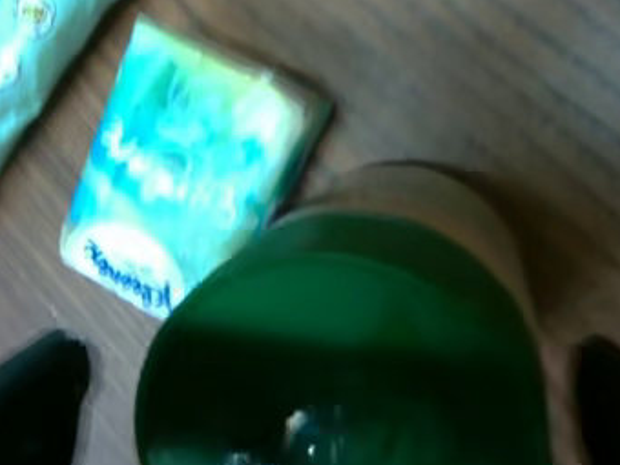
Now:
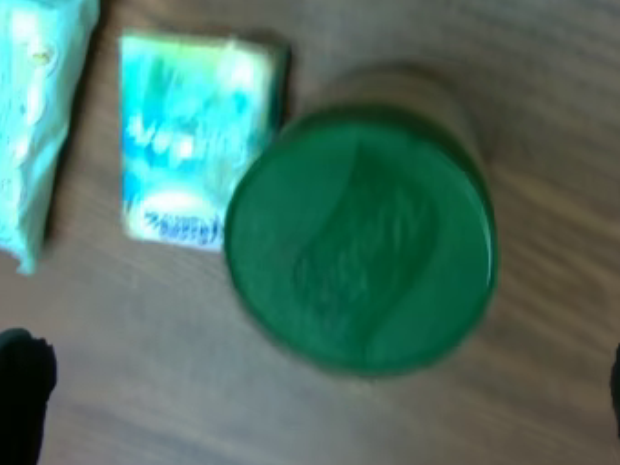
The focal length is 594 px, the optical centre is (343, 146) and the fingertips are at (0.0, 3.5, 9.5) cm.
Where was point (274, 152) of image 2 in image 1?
[259, 264]
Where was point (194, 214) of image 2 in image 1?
[147, 265]
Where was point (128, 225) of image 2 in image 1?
[63, 249]
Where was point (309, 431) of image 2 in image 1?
out of view
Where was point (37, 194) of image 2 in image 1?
out of view
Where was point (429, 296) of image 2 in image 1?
out of view
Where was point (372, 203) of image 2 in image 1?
[379, 392]
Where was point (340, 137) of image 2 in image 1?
[364, 278]
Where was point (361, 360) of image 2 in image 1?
out of view
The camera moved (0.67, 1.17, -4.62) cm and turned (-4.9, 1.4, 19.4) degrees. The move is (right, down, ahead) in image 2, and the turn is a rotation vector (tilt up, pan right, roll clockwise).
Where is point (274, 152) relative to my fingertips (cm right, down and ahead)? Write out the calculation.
Same point in image 1: (259, 264)
Lens distortion: small
Without the rotation = (259, 264) rotated by (4.9, -1.4, -19.4) degrees = (281, 236)
Parallax in y = 236 − 152 = 84 px
Pixels from centre = 236 − 146 = 90 px
Depth = (focal length × move down − pixels from centre × move ahead) ÷ parallax = (594 × 1.17 − 90 × (-4.62)) ÷ 84 = (694.98 − (-415.8)) ÷ 84 = 1110.78 ÷ 84 = 13.2 cm
Right of the camera = (x − centre x) × depth ÷ focal length = (274 − 343) × 13.2 ÷ 594 = -1.5 cm
Down from the camera = (y − centre y) × depth ÷ focal length = (152 − 146) × 13.2 ÷ 594 = 0.1 cm
From the fingertips = (right, down, depth) − fingertips = (-1.5, 0.1, 13.2) − (0.0, 3.5, 9.5) = (-1.5, -3.4, 3.7) cm
Between the fingers? no
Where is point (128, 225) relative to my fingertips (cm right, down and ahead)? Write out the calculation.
Same point in image 1: (63, 249)
Lens distortion: small
Without the rotation = (63, 249) rotated by (4.9, -1.4, -19.4) degrees = (92, 288)
Parallax in y = 288 − 225 = 63 px
Pixels from centre = 288 − 146 = 142 px
Depth = (focal length × move down − pixels from centre × move ahead) ÷ parallax = (594 × 1.17 − 142 × (-4.62)) ÷ 63 = (694.98 − (-656.04)) ÷ 63 = 1351.02 ÷ 63 = 21.4 cm
Right of the camera = (x − centre x) × depth ÷ focal length = (128 − 343) × 21.4 ÷ 594 = -7.7 cm
Down from the camera = (y − centre y) × depth ÷ focal length = (225 − 146) × 21.4 ÷ 594 = 2.8 cm
From the fingertips = (right, down, depth) − fingertips = (-7.7, 2.8, 21.4) − (0.0, 3.5, 9.5) = (-7.7, -0.7, 11.9) cm
Between the fingers? no
